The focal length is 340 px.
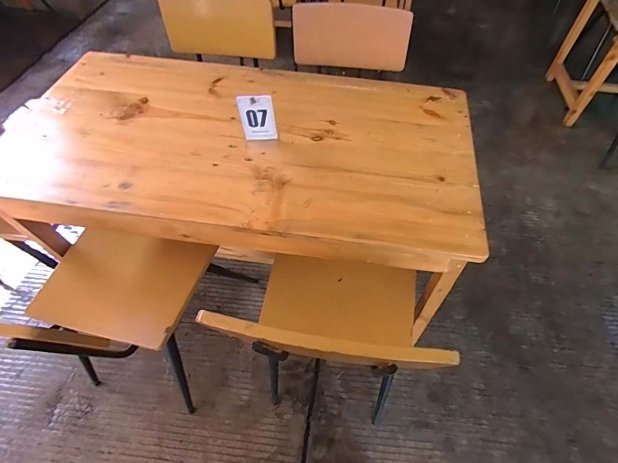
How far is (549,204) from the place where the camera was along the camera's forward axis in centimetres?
154.2

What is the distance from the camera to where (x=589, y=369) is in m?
1.144

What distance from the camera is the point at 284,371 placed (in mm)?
1190

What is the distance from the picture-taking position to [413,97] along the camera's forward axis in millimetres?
946

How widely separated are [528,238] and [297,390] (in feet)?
3.926

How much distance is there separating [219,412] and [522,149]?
1.836 metres

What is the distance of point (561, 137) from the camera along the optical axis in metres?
1.851

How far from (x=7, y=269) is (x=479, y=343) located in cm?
185.6

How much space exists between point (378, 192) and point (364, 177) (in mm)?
56

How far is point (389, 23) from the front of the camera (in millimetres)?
1113

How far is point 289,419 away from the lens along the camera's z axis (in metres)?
1.114

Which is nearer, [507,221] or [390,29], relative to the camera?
[390,29]

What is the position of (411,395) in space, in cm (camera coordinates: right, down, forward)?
(35.5, 56.6, 111.9)

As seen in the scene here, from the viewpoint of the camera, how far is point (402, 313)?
921 mm

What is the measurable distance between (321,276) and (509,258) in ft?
3.123

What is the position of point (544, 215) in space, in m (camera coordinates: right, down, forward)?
(1.114, -0.078, 1.513)

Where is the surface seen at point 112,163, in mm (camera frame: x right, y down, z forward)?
(-458, -159, 836)

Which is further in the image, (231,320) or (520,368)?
(520,368)

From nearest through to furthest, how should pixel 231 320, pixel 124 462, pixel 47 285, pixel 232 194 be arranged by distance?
pixel 231 320 < pixel 232 194 < pixel 47 285 < pixel 124 462

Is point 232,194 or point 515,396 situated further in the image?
point 515,396

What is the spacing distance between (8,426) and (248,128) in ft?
3.984

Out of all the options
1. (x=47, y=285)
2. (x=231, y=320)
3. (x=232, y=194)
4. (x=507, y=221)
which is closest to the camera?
(x=231, y=320)

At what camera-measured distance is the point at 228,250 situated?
1343mm
